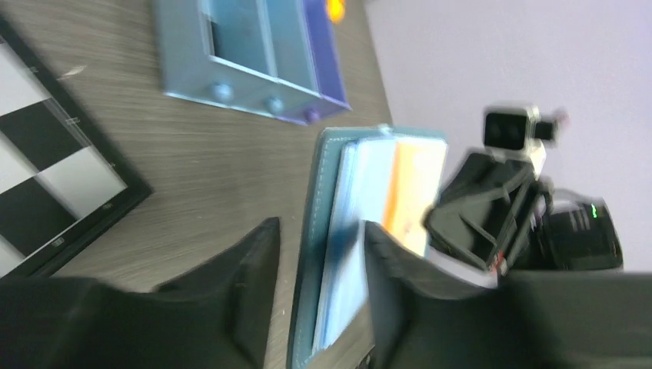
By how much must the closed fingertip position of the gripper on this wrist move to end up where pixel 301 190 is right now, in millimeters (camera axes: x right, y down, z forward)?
(-30, -12, 295)

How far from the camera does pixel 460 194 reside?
254 millimetres

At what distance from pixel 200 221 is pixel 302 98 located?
0.17 meters

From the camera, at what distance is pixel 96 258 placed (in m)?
0.23

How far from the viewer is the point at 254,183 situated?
375mm

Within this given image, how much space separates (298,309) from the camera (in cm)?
13.8

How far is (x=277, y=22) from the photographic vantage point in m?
0.41

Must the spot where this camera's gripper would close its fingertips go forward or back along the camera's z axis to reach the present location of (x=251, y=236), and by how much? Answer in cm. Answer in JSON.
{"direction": "back", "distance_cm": 2.9}

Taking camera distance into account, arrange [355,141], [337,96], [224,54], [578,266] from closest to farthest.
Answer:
[355,141]
[578,266]
[224,54]
[337,96]

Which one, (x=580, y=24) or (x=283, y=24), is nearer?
(x=283, y=24)

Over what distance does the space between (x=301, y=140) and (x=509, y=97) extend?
49.6cm

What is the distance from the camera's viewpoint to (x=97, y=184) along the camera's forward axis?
0.22 meters

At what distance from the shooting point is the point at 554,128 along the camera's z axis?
0.30 metres

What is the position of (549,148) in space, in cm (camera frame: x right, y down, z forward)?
(45.5, -7.4, 67.1)

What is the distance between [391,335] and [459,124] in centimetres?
75.8

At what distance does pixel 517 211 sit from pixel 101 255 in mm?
325

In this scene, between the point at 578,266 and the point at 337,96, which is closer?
the point at 578,266

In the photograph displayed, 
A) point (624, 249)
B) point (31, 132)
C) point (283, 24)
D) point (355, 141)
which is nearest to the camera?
point (355, 141)

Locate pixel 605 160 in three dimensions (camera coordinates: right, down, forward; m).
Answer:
(0.535, -0.048, 0.629)

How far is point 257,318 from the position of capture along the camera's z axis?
0.09m

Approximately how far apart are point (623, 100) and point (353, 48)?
520 mm

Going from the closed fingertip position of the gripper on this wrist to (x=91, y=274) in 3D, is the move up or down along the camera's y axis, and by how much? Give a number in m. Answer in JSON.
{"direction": "down", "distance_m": 0.042}

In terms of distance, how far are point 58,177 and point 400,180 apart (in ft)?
0.68

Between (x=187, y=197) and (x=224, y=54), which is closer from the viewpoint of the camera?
(x=187, y=197)

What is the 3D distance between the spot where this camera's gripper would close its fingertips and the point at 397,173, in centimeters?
5.8

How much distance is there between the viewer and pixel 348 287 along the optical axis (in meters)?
0.16

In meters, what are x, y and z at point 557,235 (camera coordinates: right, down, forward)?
(0.217, 0.047, 0.309)
